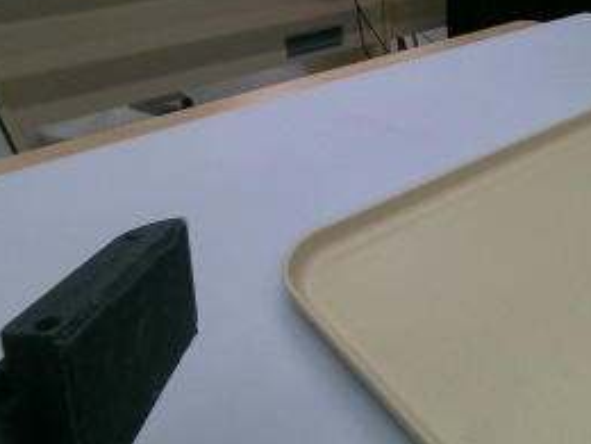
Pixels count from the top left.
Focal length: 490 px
Please compare the point at (137, 347) and the point at (383, 142) and say which is nearer to the camera.
=> the point at (137, 347)
Pick the farther one: the point at (451, 183) or the point at (210, 165).
=> the point at (210, 165)
Report the depth value at the point at (530, 392).
=> 16.9 cm
Along the viewing direction, how far away is the point at (80, 219)?
=> 31.9 cm
How far is the point at (453, 322) from me, looking through this camera?
=> 20.2 cm
